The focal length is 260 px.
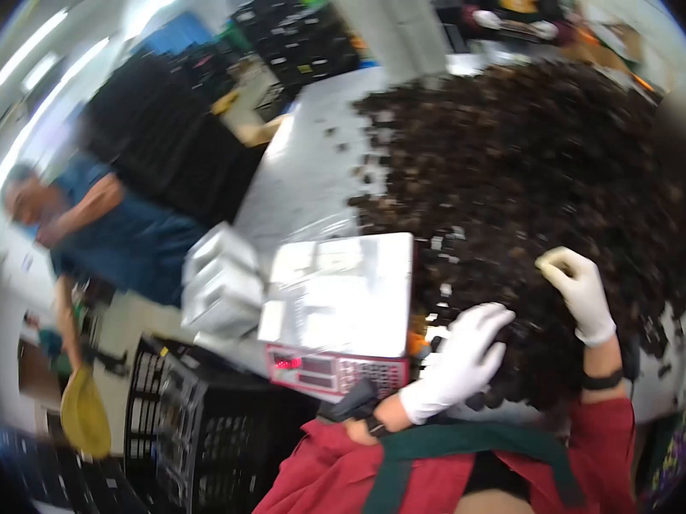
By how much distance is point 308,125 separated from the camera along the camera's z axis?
978 mm

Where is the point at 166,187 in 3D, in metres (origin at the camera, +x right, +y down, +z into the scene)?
(-0.722, -0.282, 0.876)

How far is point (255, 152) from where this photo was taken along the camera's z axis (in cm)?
157.2

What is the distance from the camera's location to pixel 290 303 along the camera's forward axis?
19.42 inches

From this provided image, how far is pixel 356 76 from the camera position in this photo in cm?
97.9

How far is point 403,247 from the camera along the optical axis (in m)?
0.45

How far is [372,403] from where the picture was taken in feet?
1.05

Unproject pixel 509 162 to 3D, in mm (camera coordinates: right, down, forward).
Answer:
(335, -189, 428)

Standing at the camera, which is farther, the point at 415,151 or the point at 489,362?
the point at 415,151

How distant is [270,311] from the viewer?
51.0cm

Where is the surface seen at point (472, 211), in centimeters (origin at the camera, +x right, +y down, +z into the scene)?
(27.9, -9.8, 51.6)

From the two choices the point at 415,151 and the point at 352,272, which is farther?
the point at 415,151

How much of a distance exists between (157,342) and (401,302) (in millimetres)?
636

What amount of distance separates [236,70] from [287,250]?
6.27m

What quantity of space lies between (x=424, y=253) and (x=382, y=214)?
0.504ft

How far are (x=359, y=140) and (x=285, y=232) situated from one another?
14.80 inches

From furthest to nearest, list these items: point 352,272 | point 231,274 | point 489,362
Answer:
point 231,274
point 352,272
point 489,362

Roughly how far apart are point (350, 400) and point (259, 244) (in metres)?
0.58

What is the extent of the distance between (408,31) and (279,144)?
707 millimetres

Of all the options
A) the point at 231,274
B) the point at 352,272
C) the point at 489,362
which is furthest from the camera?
the point at 231,274

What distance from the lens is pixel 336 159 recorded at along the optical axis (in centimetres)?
80.2

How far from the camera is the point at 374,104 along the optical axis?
2.773ft

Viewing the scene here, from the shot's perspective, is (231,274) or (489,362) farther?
(231,274)
